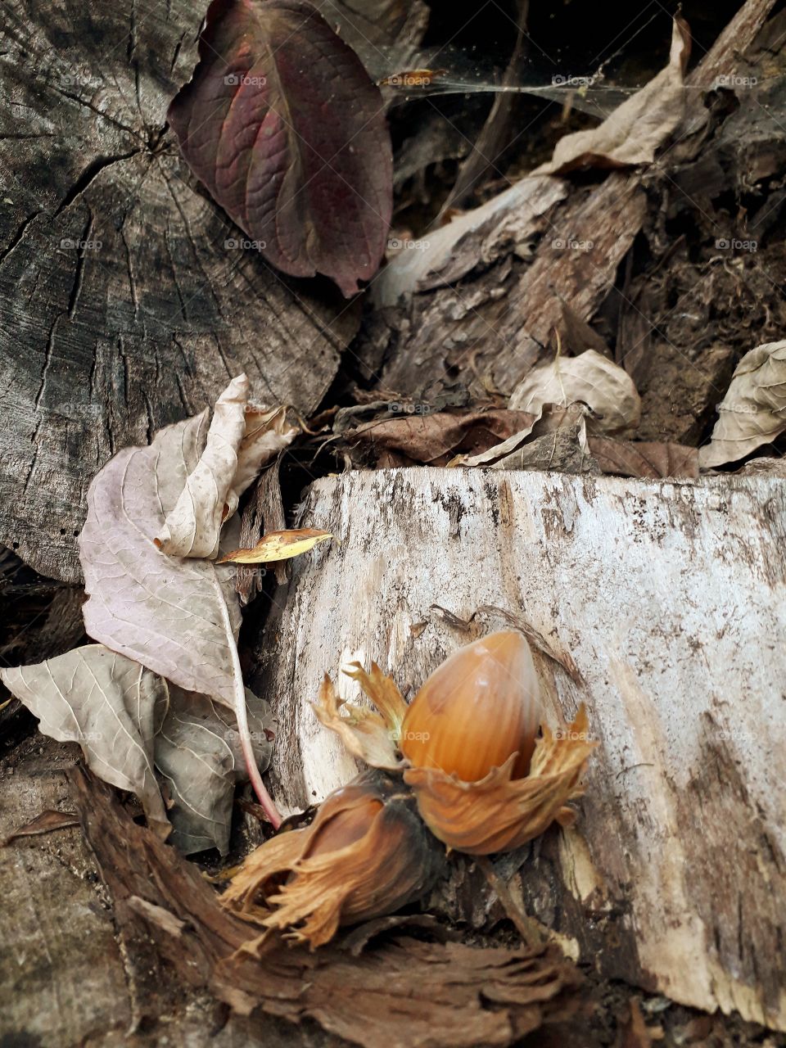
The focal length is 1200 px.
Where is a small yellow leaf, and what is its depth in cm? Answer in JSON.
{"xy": [279, 546], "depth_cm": 18.5}
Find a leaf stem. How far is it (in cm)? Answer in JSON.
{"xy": [244, 717], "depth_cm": 17.6}
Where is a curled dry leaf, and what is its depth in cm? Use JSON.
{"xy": [161, 583], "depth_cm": 18.7}
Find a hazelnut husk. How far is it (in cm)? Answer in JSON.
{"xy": [472, 745], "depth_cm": 15.1}
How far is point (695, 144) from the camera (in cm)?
24.4
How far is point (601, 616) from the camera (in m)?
0.170
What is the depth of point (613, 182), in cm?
24.8
